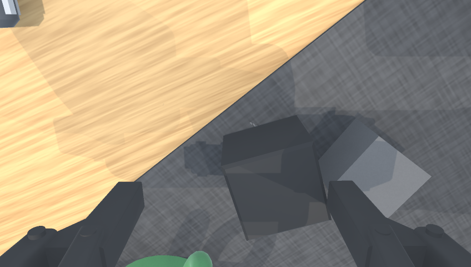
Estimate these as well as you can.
What's the approach distance from the fingertips to the block @ (372, 168)?
=> 0.013 m
Find: distance between gripper tips and the cube @ (274, 178).
=> 0.017 m
lateral/vertical alignment correction for the block @ (372, 168)
A: right 0.060 m, then up 0.005 m B: left 0.060 m, then up 0.005 m
=> A
Nearest to the fingers out of point (167, 151) and point (1, 3)?
A: point (1, 3) B: point (167, 151)
=> B
What tool-frame translation puts the tip on point (198, 123)?
=> left 0.019 m, then up 0.017 m, then forward 0.042 m
